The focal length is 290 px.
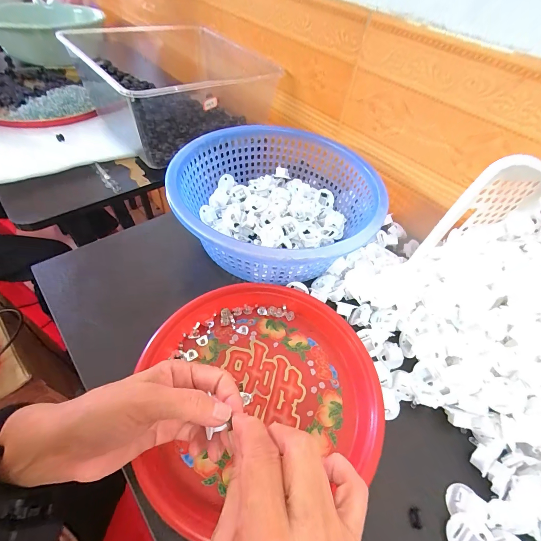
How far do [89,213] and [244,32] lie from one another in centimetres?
43.4

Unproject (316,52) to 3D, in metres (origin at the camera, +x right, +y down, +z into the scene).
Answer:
(0.076, -0.363, 0.483)

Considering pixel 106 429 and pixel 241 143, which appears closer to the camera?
pixel 106 429

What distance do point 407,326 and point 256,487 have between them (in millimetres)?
276

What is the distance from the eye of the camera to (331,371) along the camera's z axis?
32.7 cm

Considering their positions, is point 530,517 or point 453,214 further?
point 453,214

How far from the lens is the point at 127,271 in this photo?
38.8 cm

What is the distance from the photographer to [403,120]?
1.429 feet

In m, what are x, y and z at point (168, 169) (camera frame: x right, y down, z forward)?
(-0.128, -0.127, 0.363)

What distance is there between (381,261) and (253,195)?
217 millimetres

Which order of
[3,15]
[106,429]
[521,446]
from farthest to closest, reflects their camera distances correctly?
[3,15], [521,446], [106,429]

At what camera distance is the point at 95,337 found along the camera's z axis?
32.9 centimetres

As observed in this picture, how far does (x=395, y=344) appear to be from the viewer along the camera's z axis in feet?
1.140

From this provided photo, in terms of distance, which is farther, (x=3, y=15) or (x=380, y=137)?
(x=3, y=15)

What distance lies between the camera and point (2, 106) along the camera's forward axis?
0.571 m

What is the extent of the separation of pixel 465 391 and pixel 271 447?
0.820ft

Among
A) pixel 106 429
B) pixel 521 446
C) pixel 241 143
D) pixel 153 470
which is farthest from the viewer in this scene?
pixel 241 143

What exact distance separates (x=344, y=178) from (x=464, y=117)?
0.541 ft

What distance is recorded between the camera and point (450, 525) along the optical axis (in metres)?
0.248

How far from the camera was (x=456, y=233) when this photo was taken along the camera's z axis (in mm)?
359

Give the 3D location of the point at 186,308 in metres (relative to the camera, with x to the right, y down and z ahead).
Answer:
(-0.097, 0.044, 0.334)

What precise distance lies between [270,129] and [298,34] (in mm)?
192

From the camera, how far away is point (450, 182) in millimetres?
410
